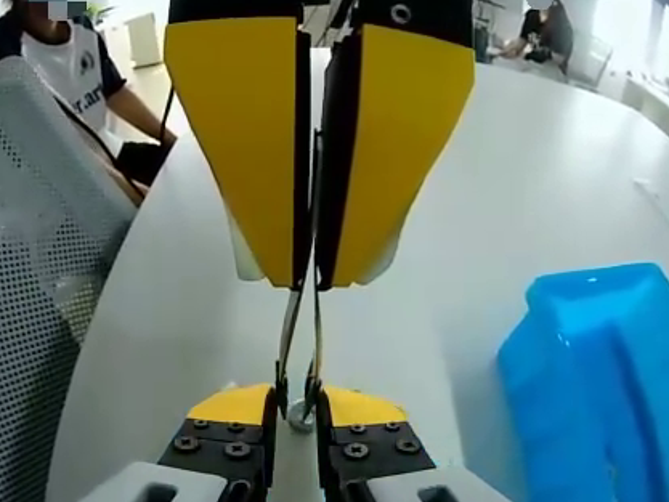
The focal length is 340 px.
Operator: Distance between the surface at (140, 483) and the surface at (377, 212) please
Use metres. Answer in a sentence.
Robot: I'd say 0.071 m.
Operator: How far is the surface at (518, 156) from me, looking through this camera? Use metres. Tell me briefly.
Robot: 0.313 m, roughly.
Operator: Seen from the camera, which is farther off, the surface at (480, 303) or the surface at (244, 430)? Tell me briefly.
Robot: The surface at (480, 303), I'd say.
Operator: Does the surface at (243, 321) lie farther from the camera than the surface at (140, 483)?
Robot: Yes.
